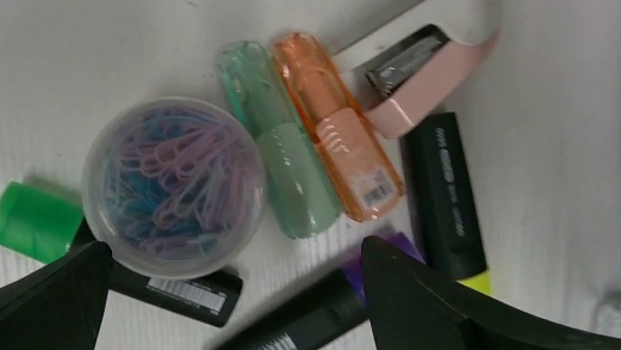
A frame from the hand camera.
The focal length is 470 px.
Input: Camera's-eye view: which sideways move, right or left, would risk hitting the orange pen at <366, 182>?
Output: right
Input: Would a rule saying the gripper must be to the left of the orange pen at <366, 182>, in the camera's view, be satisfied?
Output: yes
